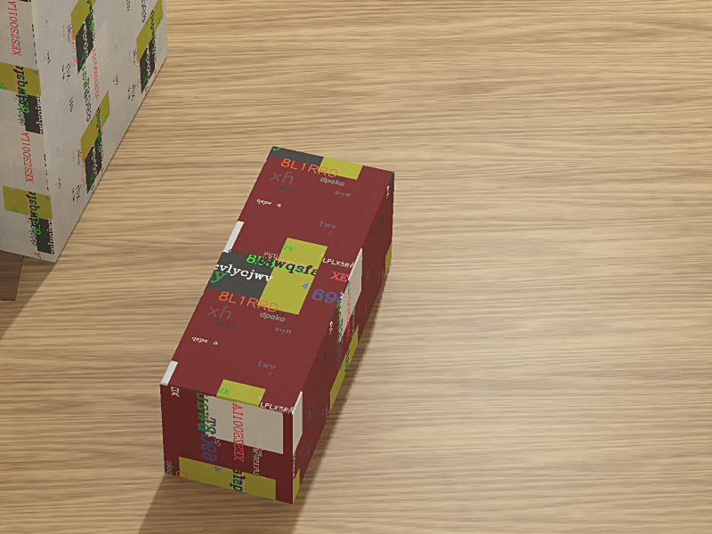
What is the depth value of the box located at (x=278, y=325)? Round it. -> 1.4 meters
How far does the surface at (x=193, y=176) sit from the box located at (x=278, y=325)? Round it. -> 0.2 meters
What's the distance from my viewpoint to the surface at (x=163, y=386)? Round it. -> 1.3 meters
What's the z-distance of the surface at (x=411, y=133) from the camera? Round it. -> 1.6 meters
